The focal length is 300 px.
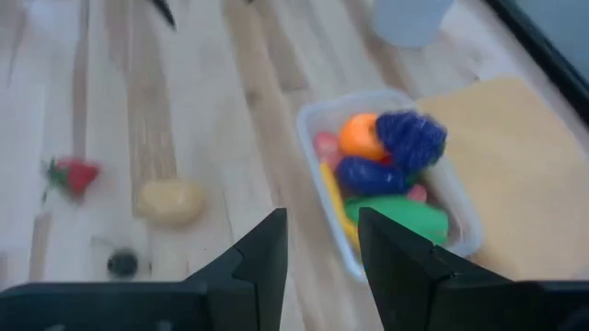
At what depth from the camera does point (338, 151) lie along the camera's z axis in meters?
0.303

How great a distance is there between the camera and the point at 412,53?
0.408 metres

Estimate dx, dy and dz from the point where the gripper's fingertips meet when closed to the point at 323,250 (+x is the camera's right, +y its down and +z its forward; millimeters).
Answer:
(16, 60, 175)

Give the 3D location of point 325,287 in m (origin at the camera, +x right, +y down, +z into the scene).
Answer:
(0.027, 0.108, 0.270)

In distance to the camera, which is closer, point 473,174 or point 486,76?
point 473,174

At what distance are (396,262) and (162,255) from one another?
254mm

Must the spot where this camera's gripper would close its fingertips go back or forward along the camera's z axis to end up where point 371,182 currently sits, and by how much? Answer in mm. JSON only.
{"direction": "forward", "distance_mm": 154}

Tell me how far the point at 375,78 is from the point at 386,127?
0.470ft

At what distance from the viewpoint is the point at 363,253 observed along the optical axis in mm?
99

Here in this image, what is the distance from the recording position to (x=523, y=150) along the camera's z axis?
0.310 m

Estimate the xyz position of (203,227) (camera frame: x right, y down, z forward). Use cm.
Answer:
(-8.8, 5.7, 28.7)

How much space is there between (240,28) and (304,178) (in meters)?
0.241

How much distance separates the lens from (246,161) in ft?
1.055

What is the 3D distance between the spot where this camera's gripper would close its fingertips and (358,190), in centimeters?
16.6

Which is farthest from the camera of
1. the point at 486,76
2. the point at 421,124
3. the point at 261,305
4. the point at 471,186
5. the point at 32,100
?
the point at 486,76

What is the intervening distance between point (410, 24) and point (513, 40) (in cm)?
17.7

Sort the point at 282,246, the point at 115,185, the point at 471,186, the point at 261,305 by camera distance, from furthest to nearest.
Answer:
the point at 115,185 > the point at 471,186 > the point at 282,246 > the point at 261,305

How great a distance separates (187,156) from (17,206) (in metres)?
0.163

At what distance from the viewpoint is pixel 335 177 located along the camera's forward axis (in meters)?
0.279

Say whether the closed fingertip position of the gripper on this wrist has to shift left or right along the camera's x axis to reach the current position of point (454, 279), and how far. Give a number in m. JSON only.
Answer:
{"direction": "right", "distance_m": 0.020}

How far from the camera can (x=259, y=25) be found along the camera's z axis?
41.7 centimetres

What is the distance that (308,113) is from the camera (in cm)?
29.1

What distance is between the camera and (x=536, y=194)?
0.290 meters

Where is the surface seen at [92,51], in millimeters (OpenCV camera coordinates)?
(-259, -148, 378)

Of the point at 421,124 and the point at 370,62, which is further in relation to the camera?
the point at 370,62

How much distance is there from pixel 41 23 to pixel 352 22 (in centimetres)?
42.2

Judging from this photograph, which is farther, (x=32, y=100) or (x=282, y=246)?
(x=32, y=100)
